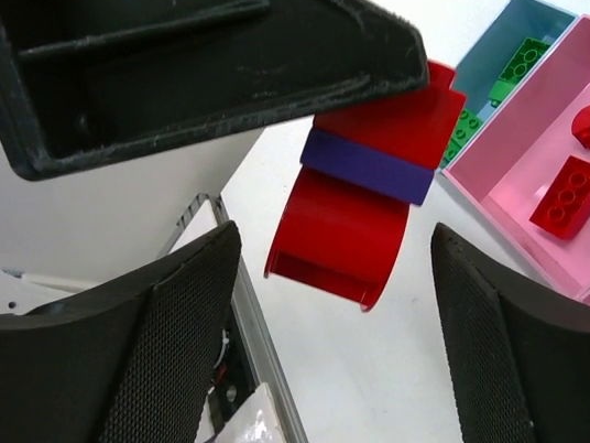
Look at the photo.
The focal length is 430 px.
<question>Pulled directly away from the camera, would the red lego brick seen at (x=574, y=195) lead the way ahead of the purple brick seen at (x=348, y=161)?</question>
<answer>Yes</answer>
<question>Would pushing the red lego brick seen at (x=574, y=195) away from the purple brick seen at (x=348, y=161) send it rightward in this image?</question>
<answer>Yes</answer>
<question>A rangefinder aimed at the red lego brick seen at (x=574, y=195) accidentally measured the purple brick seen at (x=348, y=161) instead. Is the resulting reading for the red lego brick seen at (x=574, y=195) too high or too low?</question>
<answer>Too low</answer>
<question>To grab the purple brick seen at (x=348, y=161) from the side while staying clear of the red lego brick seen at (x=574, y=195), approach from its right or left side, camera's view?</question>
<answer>Left</answer>
